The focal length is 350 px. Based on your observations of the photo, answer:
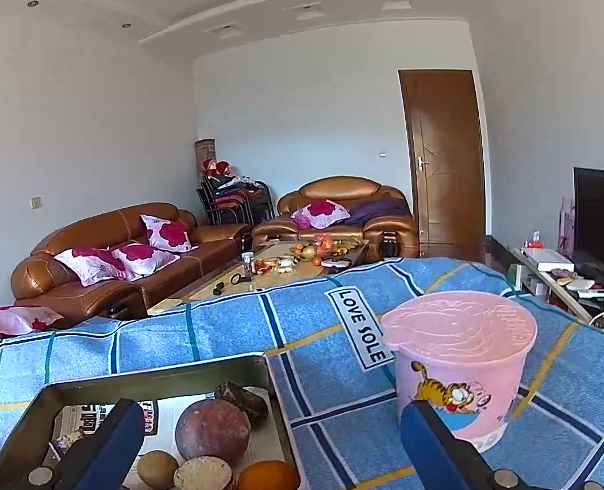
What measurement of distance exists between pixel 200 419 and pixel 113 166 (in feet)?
11.36

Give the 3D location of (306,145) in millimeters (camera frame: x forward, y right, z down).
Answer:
(4223, 64, -1227)

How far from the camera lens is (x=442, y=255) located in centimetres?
367.6

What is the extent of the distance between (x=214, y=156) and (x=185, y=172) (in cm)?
50.8

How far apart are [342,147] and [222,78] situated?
72.64 inches

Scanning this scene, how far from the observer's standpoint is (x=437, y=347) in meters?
0.19

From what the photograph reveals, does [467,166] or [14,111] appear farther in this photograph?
[467,166]

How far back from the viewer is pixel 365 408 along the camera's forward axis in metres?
0.26

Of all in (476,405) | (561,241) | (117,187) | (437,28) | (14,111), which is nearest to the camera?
(476,405)

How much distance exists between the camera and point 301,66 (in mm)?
4050

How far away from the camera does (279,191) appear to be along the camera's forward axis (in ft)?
14.42

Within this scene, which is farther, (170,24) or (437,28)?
(437,28)

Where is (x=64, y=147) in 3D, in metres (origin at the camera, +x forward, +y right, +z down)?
(2.469, -1.994, -0.937)

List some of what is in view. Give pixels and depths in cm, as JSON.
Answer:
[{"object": "pink tub", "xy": [460, 364], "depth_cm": 16.9}]

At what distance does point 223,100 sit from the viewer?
4.34 metres

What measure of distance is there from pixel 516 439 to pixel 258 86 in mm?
4626

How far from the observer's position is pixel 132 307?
6.297ft

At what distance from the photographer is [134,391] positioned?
252 millimetres
